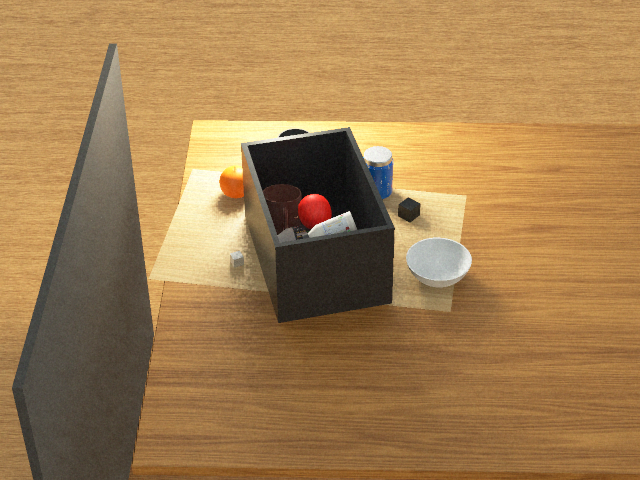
Guess how far the spot at pixel (x=429, y=305) is from the lens.
(A) 5.78 m (B) 1.48 m (C) 11.43 m (D) 2.92 m
D
is the bottle located at (x=333, y=226) behind the spot at pixel (x=279, y=17) depth-wise
(A) Yes (B) No
B
Quick one: depth of the jar located at (x=380, y=168)?
(A) 5.92 m (B) 1.67 m (C) 0.89 m (D) 3.15 m
D
Quick one: depth of the bowl located at (x=438, y=261)?
(A) 1.44 m (B) 3.02 m
B
Camera distance of the cube located at (x=409, y=209)?
(A) 5.55 m (B) 3.12 m (C) 9.86 m (D) 1.76 m
B
Estimate the camera's range to the spot at pixel (x=405, y=167).
(A) 1.15 m (B) 1.95 m (C) 3.31 m (D) 5.61 m
C
Could you estimate how far the spot at pixel (x=302, y=271) is from the camera?
(A) 1.30 m (B) 2.80 m
B
